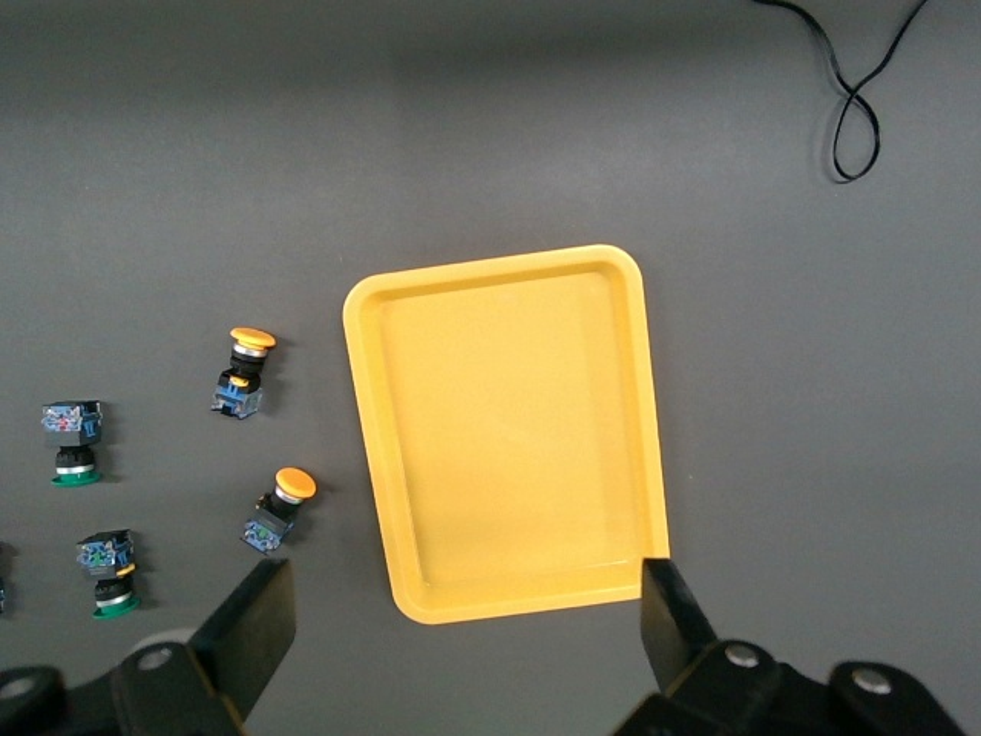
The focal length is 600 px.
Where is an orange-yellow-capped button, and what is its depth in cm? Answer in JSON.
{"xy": [295, 482], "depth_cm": 55.7}
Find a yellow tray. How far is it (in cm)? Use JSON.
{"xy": [501, 368], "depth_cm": 55.7}
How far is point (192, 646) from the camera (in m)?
0.117
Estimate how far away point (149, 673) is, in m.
0.102
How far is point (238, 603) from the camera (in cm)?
12.8
